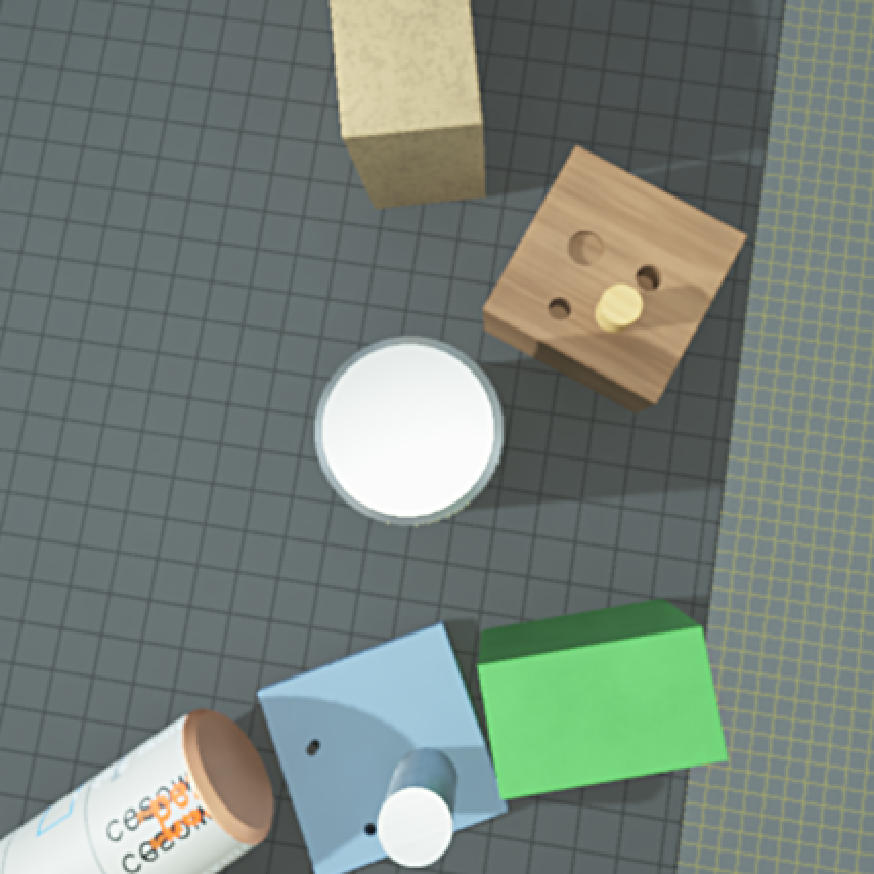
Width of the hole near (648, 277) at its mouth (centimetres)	1.2 cm
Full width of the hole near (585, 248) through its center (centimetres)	1.7 cm
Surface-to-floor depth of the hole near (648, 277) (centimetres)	2.1 cm
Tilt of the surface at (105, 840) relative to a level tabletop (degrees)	17 deg
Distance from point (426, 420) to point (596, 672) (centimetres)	12.5 cm
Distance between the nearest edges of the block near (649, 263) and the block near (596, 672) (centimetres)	9.5 cm
